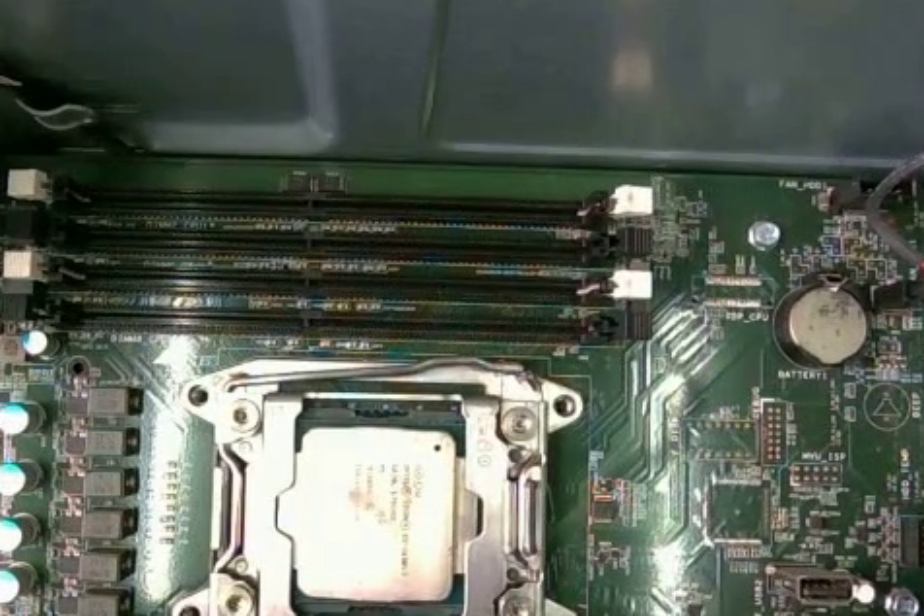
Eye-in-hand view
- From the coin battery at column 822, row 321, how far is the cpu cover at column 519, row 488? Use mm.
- 88 millimetres.
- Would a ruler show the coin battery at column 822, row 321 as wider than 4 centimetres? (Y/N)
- N.
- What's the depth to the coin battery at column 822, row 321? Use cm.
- 19.4 centimetres.
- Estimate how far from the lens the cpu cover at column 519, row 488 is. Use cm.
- 19.1 centimetres.
